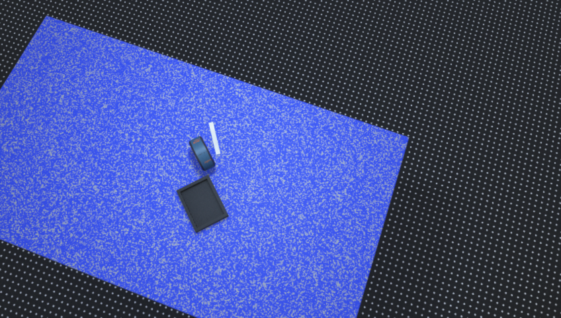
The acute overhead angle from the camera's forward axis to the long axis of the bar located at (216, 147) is 16 degrees.
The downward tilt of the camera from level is 73 degrees.
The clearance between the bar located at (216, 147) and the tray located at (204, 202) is 5.9cm.
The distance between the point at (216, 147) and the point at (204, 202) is 14.8cm.
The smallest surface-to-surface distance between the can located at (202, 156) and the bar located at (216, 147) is 1.2cm.
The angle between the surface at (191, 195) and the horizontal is 0 degrees.
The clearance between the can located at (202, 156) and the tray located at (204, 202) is 1.2cm.
